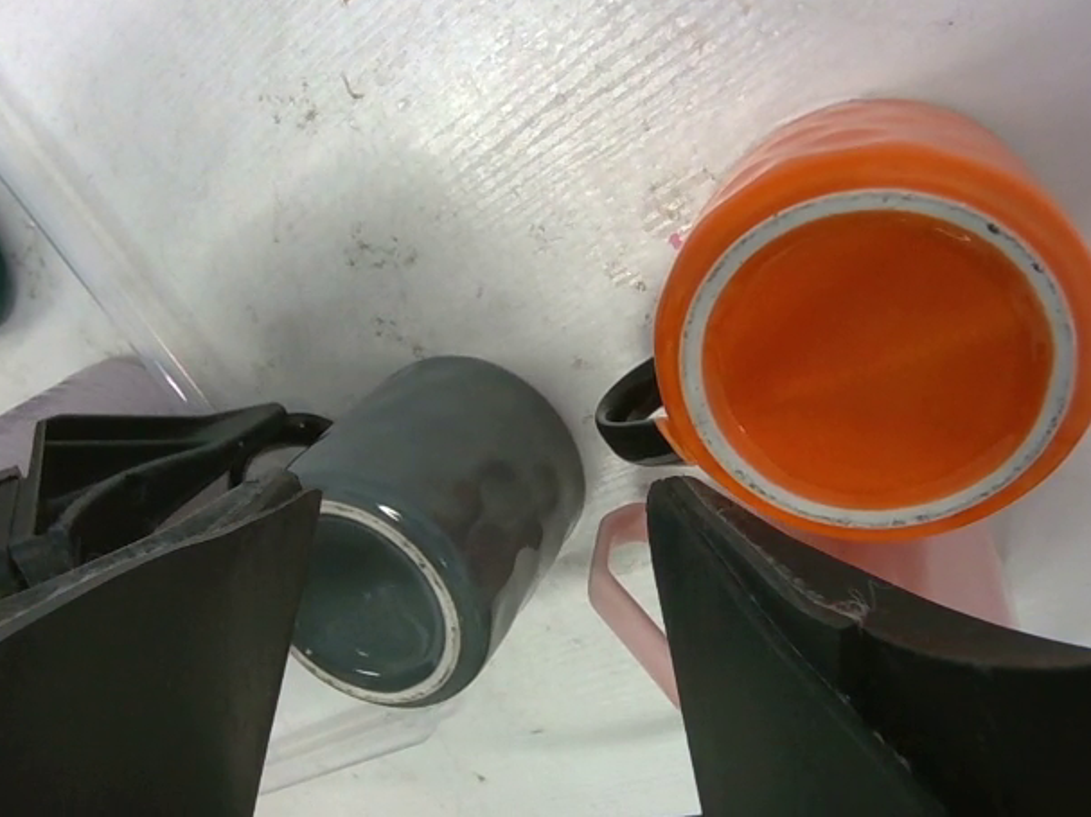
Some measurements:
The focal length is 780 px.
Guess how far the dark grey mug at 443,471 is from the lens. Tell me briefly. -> The depth is 22.5 cm.
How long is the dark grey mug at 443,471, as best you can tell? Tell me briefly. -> That's around 11.6 cm.
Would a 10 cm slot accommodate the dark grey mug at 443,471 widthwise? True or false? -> true
